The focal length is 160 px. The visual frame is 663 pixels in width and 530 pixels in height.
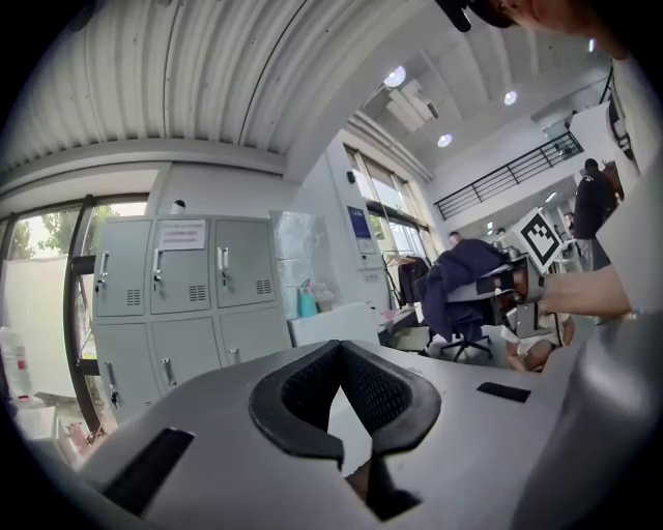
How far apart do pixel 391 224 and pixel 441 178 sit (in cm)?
391.4

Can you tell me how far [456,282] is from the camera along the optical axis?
145 millimetres

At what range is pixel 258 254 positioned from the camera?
75.6 centimetres

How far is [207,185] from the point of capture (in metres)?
1.065

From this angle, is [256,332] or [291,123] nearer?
[256,332]

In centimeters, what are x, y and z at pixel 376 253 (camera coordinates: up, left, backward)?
(15.1, -55.7, -208.0)

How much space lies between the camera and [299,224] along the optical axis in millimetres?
1057

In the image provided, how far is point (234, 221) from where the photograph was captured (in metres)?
0.724

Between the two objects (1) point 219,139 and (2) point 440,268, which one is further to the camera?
(1) point 219,139

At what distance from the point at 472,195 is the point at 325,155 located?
5.197 metres

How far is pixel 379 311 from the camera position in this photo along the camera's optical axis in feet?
5.981

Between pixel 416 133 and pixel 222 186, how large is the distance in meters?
5.090

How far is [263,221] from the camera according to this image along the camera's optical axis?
0.822 metres

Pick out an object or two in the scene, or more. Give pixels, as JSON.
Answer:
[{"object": "lockers", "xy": [175, 278]}]

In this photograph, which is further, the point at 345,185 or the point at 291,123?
the point at 345,185

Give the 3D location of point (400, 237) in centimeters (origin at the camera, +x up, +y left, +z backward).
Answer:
(58.2, -141.5, -324.5)

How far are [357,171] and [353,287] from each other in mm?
2763

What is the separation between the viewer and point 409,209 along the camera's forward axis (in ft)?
13.960
